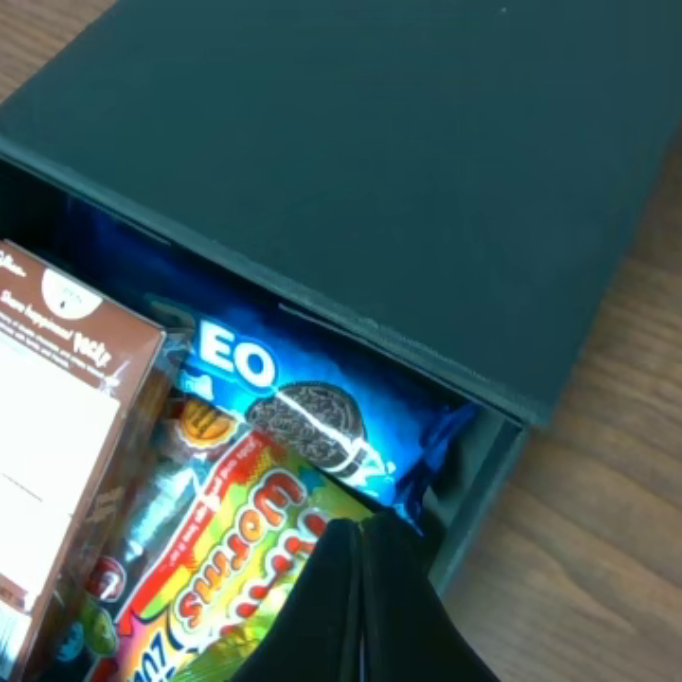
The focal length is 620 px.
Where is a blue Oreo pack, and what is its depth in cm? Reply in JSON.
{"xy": [323, 394], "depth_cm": 20.8}
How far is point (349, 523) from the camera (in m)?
0.088
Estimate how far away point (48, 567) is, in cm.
21.3
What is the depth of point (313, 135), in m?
0.199
